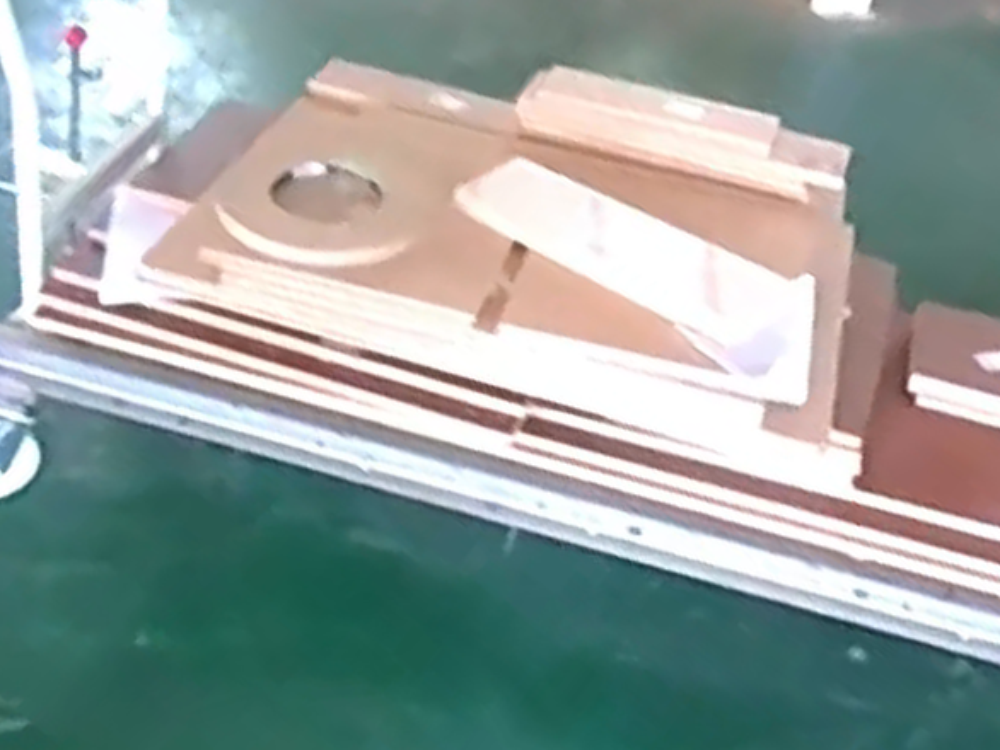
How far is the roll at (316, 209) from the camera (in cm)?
191.5
